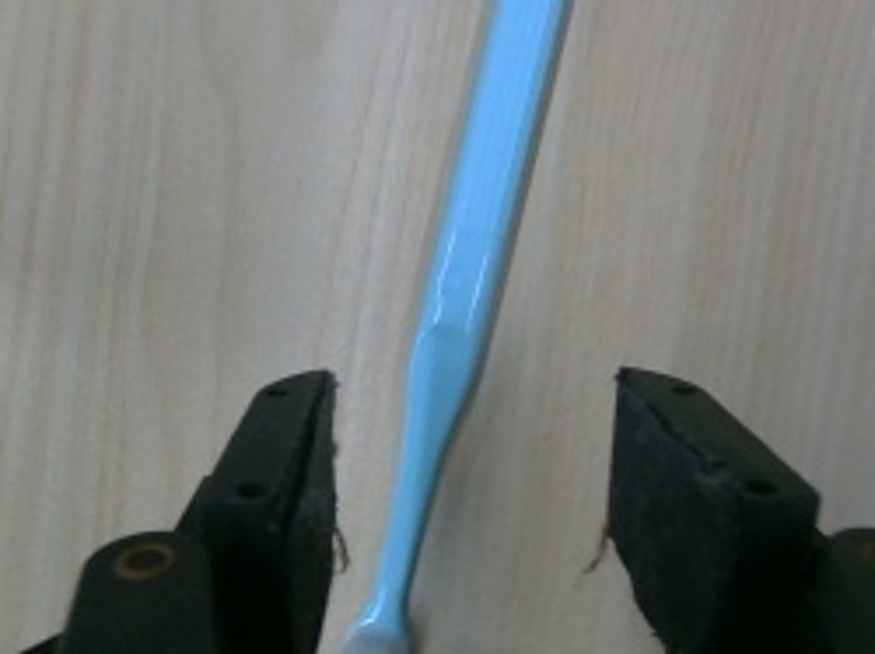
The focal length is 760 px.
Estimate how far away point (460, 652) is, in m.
0.137
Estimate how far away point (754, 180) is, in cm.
12.9
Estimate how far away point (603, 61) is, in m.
0.135
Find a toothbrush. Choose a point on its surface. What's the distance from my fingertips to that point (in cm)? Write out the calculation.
Where the fingertips would meet: pixel (485, 418), depth ≈ 11.2 cm
Toothbrush: pixel (463, 306), depth ≈ 13.9 cm
Ahead = object depth - fingertip depth = 13.9 - 11.2 = 2.7 cm
Right of the fingertips ≈ -0.1 cm
Down from the fingertips ≈ -1.9 cm
Total distance = sqrt(ahead^2 + right^2 + down^2) = sqrt(2.7^2 + (-0.1)^2 + (-1.9)^2) = 3.3 cm
